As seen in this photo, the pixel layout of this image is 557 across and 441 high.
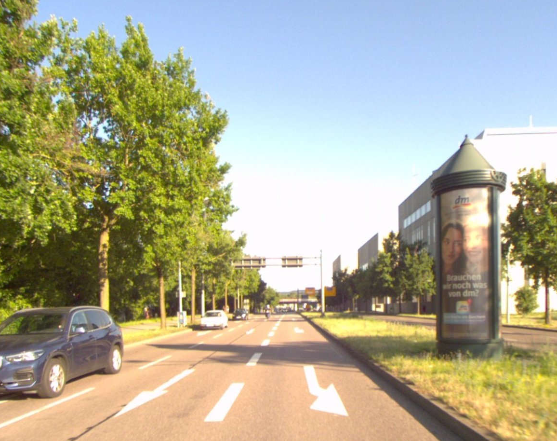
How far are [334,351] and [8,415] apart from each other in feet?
33.7

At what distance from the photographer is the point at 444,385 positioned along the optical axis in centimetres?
680

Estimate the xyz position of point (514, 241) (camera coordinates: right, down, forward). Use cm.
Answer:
(1553, 151, 2889)

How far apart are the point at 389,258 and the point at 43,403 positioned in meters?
62.4

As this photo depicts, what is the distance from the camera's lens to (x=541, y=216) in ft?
94.9

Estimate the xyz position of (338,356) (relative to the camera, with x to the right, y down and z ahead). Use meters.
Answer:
(1.90, 4.30, 13.34)

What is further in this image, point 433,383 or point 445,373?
point 445,373

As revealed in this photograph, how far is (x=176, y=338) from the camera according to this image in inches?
959

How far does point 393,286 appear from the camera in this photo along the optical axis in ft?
215

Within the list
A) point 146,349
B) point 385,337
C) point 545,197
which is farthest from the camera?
point 545,197

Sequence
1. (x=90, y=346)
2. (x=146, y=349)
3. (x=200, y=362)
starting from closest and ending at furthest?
1. (x=90, y=346)
2. (x=200, y=362)
3. (x=146, y=349)

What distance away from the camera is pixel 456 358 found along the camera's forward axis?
8658 mm

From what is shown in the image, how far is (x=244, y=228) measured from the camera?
41.0 metres

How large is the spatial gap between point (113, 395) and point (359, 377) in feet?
17.4

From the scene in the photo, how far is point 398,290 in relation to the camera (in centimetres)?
6492

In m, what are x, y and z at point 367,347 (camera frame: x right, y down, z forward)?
(2.79, 3.94, 13.15)

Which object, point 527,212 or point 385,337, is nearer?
point 385,337

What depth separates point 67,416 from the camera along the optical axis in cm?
684

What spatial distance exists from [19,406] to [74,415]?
1682mm

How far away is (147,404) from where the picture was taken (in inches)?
292

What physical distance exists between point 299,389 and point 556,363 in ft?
18.1

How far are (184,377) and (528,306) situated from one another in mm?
53936
